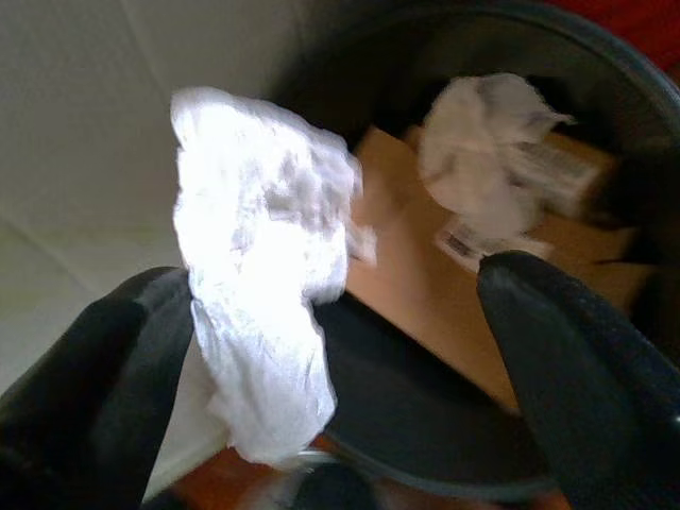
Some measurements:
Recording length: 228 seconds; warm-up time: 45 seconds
<question>The crumpled white tissue at (489, 169) nearer to the lens than the spot at (173, 336)? Return a boolean.</question>
<answer>false</answer>
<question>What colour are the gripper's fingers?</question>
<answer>Black or very dark</answer>
<question>distance from camera to the spot at (477, 107)? Reply in plain English.</question>
<answer>The depth of the spot at (477, 107) is 272 mm.</answer>
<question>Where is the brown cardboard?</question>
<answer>The brown cardboard is inside the dark round bin.</answer>
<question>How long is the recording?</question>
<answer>228 seconds</answer>
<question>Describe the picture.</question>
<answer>A gripper with two dark fingers is over a round bin holding cardboard and crumpled tissue, with another white tissue brightly lit near the left finger.</answer>
<question>What's the z-distance of the spot at (427, 392) from the camera? Reply in plain English.</question>
<answer>From the viewpoint of this photo, the spot at (427, 392) is 352 mm away.</answer>
<question>Tell me the distance from the viewpoint to the spot at (132, 63). Reply in plain English.</question>
<answer>Relative to the camera, the spot at (132, 63) sits at a depth of 208 mm.</answer>
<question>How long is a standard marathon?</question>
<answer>About 42.2 kilometres</answer>
